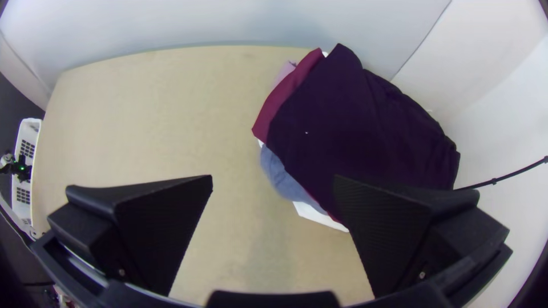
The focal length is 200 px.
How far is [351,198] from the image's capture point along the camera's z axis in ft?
0.284

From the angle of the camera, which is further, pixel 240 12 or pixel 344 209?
pixel 240 12

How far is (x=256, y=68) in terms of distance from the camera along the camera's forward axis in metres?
0.462

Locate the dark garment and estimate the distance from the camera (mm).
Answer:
(353, 131), 227 mm

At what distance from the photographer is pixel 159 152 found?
0.372 metres

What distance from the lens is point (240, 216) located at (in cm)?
34.1

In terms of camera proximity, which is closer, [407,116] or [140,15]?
[407,116]

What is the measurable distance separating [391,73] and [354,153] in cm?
66.4

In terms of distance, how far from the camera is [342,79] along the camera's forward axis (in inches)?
9.58

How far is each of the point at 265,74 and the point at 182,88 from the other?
0.204 meters

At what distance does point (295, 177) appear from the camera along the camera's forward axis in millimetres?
252

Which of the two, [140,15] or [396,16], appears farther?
[396,16]

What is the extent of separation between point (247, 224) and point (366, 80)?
317 millimetres

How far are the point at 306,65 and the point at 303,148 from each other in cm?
12.2

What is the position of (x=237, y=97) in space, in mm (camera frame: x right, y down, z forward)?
(-82, -75, 430)

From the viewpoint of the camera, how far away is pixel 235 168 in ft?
1.227

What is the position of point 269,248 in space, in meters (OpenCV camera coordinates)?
(-0.009, 0.223, 0.322)

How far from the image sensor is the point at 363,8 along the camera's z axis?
16.76 inches
